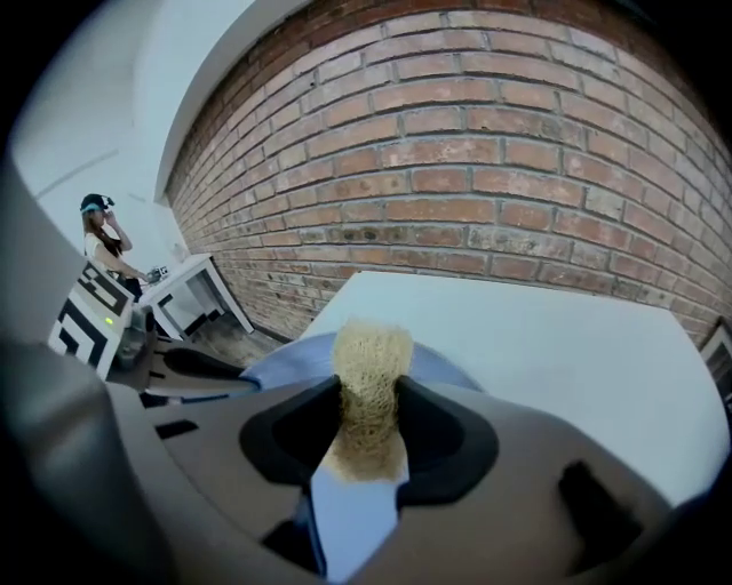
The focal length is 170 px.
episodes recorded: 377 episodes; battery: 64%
Prompt: From the camera's point of view, is pixel (277, 169) more than 20cm away? Reply YES or NO.
Response: YES

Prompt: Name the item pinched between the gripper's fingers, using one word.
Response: Sponge

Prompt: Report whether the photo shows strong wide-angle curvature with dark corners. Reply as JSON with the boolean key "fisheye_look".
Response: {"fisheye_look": true}

Prompt: Is the spot seen at (286, 354) located more distant from the camera compared to pixel (382, 199)? Reply YES or NO.
Response: NO

Prompt: Depth reading at the sponge seen at (368, 377) in cm? Digits only.
Response: 10

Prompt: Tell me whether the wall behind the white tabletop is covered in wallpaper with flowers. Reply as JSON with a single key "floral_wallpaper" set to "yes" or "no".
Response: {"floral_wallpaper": "no"}

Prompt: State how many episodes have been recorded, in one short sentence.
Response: 377 episodes have been recorded.

Prompt: Work out whether pixel (331, 243) or pixel (360, 453) is the more distant one.
Response: pixel (331, 243)

